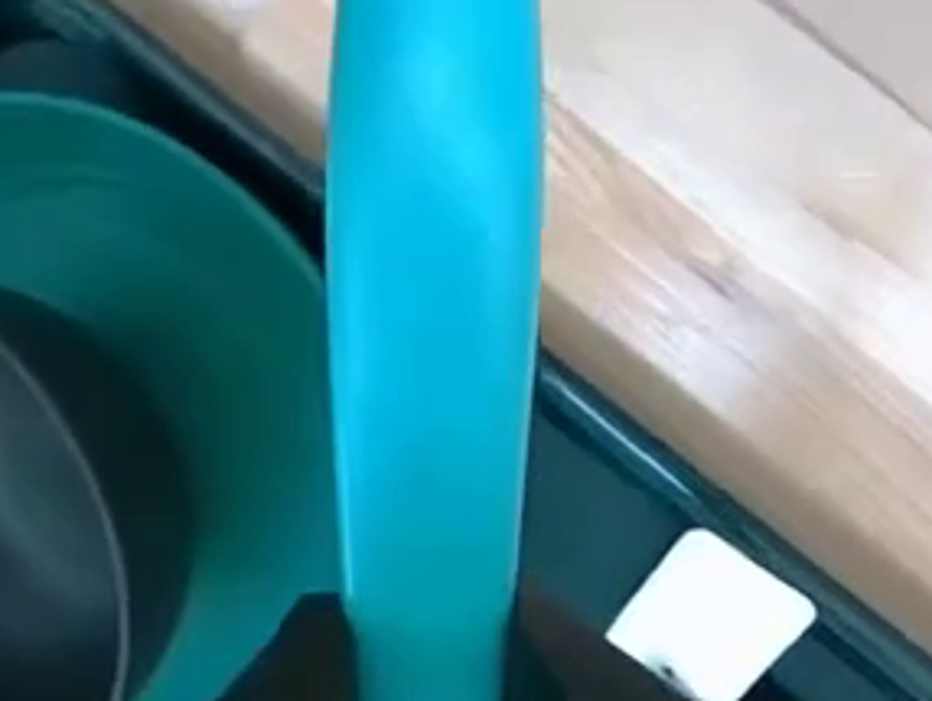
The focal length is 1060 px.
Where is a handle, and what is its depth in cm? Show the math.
Location: (428, 568)
Opposite edges: (337, 474), (523, 474)
Apparent size = 523 - 337 = 186 px
Actual size ≈ 1.8 cm
Distance = focal length · actual size / apparent size = 1060 · 1.8 / 186 = 10.3 cm
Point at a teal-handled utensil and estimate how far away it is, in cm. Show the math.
Location: (428, 288)
Opposite edges: (337, 474), (523, 474)
Apparent size = 523 - 337 = 186 px
Actual size ≈ 1.8 cm
Distance = focal length · actual size / apparent size = 1060 · 1.8 / 186 = 10.3 cm
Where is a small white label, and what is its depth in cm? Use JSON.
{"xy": [718, 621], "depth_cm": 26.9}
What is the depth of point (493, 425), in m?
0.099
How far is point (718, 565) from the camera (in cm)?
26.4
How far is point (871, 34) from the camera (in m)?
0.229
